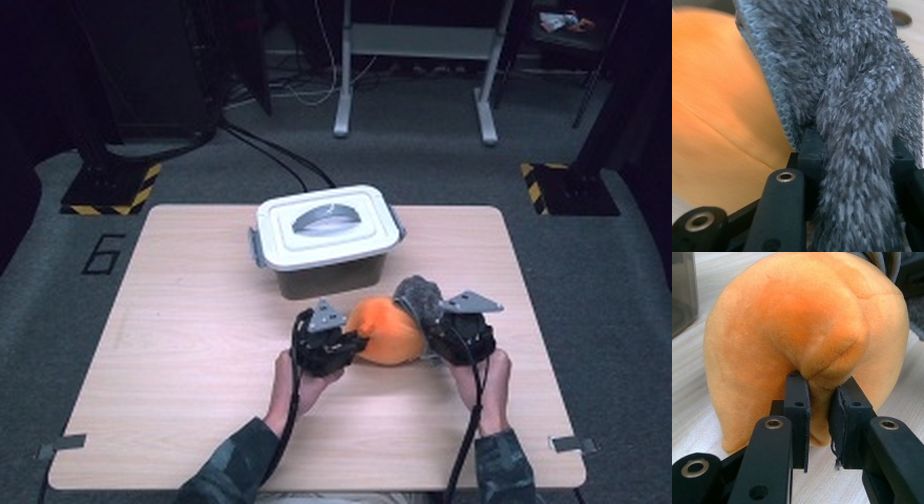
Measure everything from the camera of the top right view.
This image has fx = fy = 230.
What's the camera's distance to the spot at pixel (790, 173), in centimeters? 7.4 cm.
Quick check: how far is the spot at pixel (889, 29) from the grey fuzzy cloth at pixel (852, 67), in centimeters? 2.3 cm.
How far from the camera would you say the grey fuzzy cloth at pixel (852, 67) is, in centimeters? 9.0 cm.
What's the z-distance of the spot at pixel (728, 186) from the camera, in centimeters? 10.4 cm.
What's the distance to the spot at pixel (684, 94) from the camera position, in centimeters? 9.4 cm.
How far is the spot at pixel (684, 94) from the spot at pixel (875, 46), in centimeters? 7.8 cm.
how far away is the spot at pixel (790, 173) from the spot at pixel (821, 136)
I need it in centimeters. 2.1 cm.
